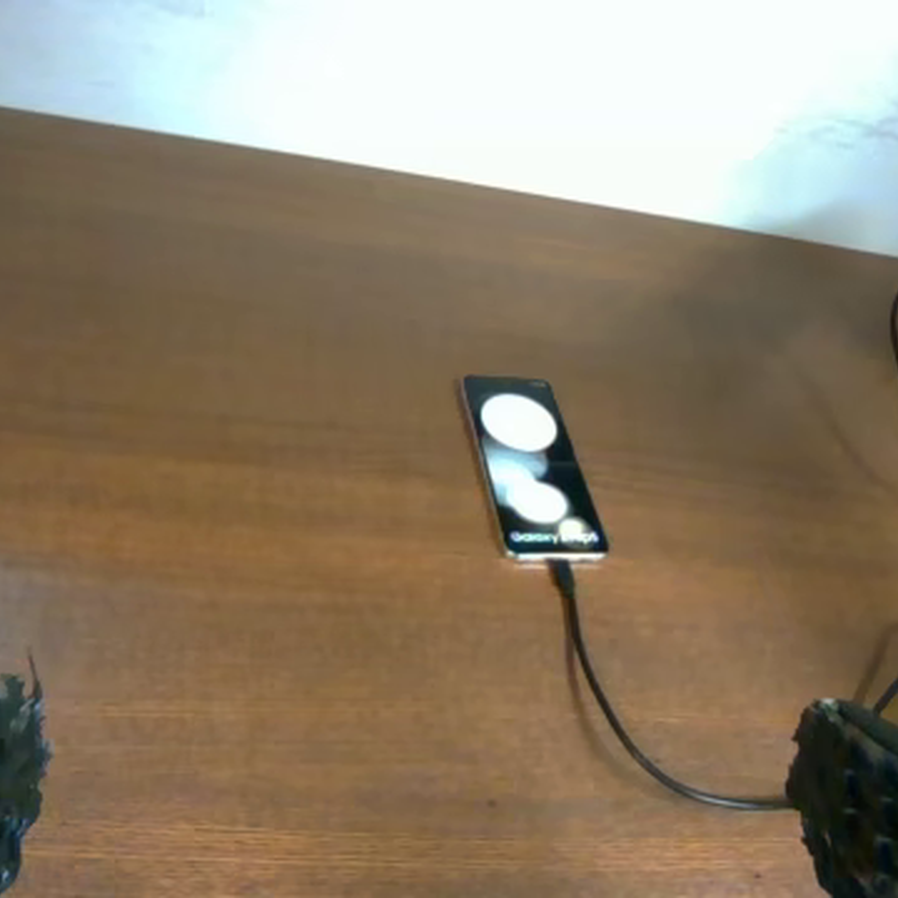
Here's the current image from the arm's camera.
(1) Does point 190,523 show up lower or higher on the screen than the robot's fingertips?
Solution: In the picture, point 190,523 appears higher than the robot's fingertips.
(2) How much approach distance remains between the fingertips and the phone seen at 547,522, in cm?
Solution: Looks like 38.1 centimetres.
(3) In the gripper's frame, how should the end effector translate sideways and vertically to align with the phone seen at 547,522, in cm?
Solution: It's 7.2 centimetres right and 20.1 centimetres down in the gripper's frame.
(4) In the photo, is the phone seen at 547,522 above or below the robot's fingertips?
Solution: The phone seen at 547,522 appears above the robot's fingertips in the photo.
